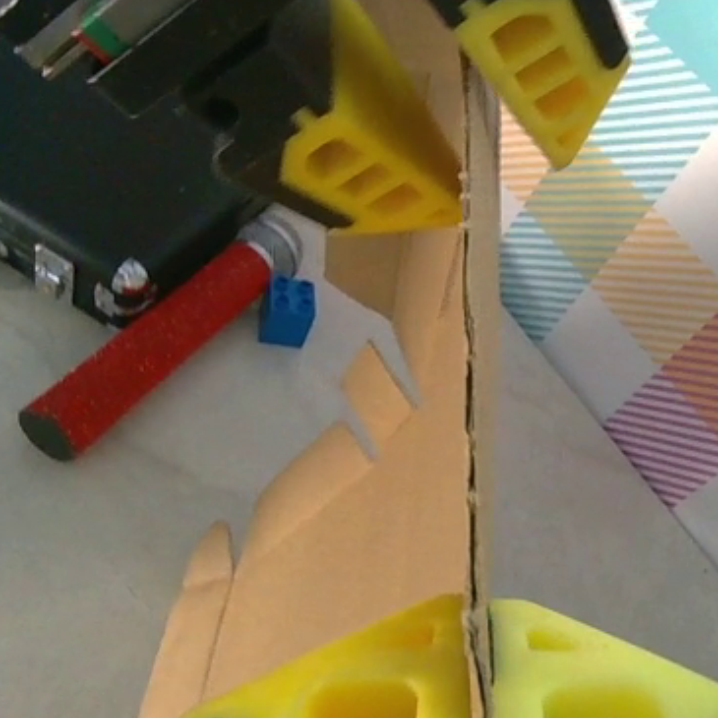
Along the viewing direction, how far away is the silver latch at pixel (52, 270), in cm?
46.8 cm
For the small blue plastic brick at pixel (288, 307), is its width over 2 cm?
yes
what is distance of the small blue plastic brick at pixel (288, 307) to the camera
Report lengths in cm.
52.7 cm
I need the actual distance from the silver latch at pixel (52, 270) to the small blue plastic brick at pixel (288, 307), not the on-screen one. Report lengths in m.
0.145 m
